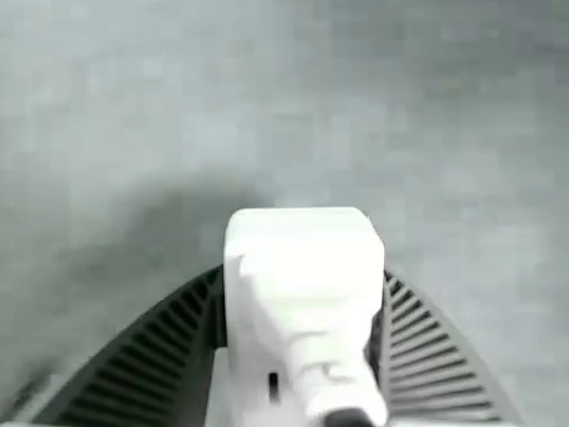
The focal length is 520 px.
Input: how far point column 150, row 226 from point column 478, row 45
[A] 3.9 in [B] 8.2 in
Output: [A]
Input: Which of point column 150, row 226 and point column 211, row 320 is at the front, depth-wise?
[A] point column 211, row 320 [B] point column 150, row 226
Output: [A]
Input: What's the z-distance of point column 114, row 108 from the camera?
[A] 3.0 in [B] 10.1 in [C] 5.5 in [D] 1.6 in
Output: [C]
